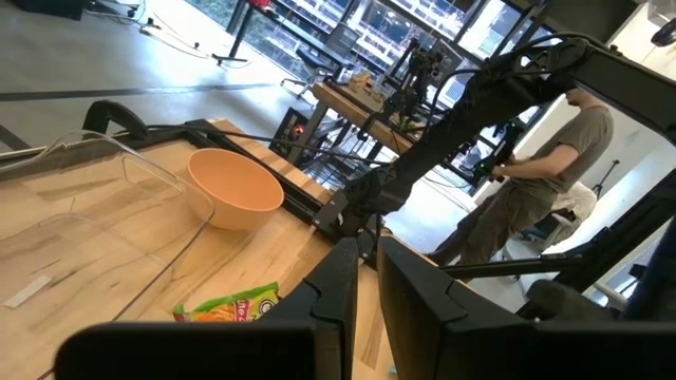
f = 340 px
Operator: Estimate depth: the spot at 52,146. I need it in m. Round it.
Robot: About 0.44 metres.
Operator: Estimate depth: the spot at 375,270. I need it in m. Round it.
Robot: About 0.66 metres.
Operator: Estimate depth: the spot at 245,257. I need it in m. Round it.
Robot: About 0.50 metres.
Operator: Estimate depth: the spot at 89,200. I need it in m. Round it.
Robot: About 0.43 metres.
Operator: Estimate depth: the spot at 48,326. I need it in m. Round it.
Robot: About 0.29 metres.
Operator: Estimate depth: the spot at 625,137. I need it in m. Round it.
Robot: About 3.75 metres.
